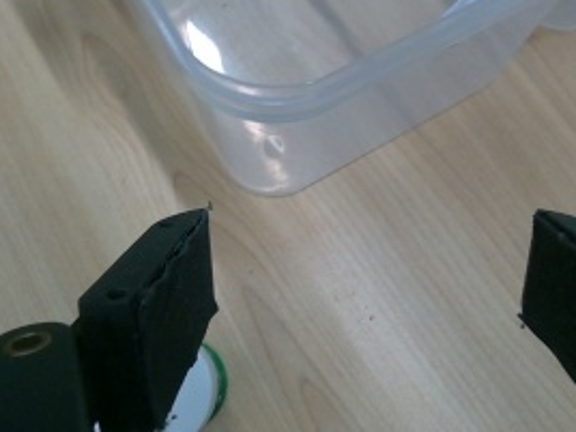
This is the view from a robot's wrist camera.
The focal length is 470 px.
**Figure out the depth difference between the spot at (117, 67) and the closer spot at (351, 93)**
10.6 cm

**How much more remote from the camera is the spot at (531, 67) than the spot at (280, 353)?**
5.0 cm

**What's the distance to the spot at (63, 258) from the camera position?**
22.7 cm

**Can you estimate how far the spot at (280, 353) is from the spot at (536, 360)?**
12.3 cm

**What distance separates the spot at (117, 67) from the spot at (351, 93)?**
15.9 cm

